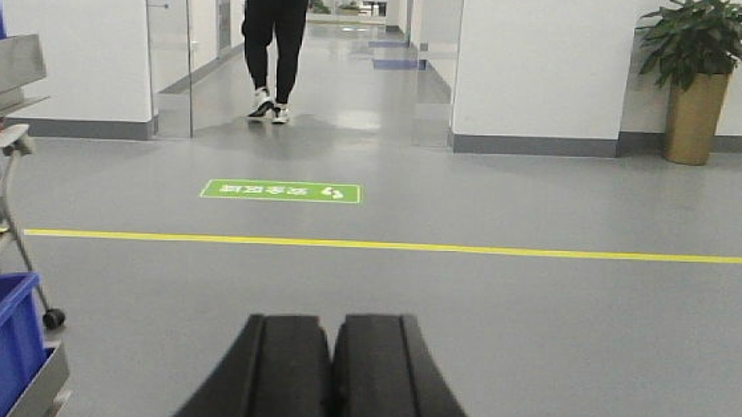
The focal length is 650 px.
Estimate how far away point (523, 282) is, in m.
2.200
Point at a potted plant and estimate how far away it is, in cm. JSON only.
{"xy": [700, 40], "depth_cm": 343.1}
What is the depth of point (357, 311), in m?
1.962
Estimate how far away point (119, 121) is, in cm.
379.7
